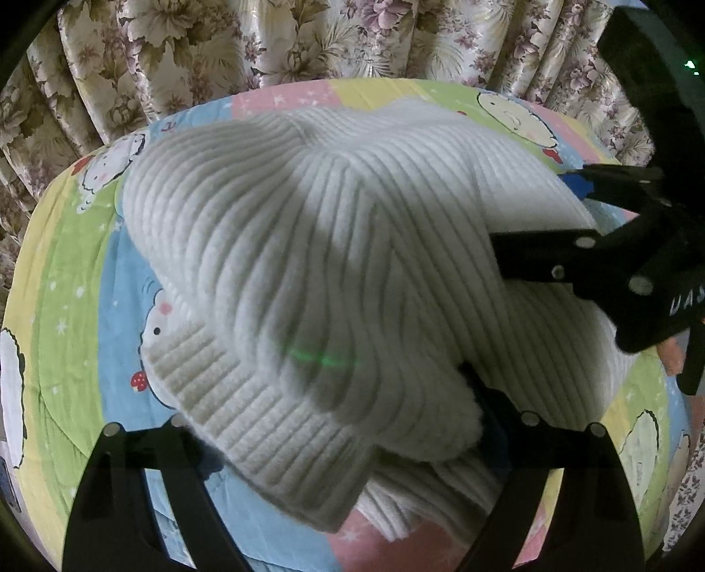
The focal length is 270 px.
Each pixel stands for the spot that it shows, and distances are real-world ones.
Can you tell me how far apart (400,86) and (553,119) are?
1.042 ft

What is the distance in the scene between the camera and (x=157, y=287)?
130 mm

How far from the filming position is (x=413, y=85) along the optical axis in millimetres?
266

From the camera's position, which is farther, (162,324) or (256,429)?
(162,324)

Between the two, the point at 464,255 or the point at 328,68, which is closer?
the point at 464,255

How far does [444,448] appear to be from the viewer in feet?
0.22

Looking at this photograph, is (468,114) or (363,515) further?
(468,114)

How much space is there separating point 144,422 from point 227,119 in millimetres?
264

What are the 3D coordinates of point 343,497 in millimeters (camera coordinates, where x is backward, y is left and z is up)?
(-59, 3, -58)

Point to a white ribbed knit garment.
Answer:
(353, 264)

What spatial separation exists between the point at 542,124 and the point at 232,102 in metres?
0.43

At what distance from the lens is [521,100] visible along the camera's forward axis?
12.57 inches

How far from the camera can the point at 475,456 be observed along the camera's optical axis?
0.07 metres

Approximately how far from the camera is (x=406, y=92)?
0.828ft

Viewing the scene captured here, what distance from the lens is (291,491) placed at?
0.177 feet

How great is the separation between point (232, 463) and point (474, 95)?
444 millimetres

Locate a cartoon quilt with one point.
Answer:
(88, 264)

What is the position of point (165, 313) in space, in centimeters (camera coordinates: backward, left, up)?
(-12.4, 10.4, -1.3)

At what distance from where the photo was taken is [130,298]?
0.410 ft
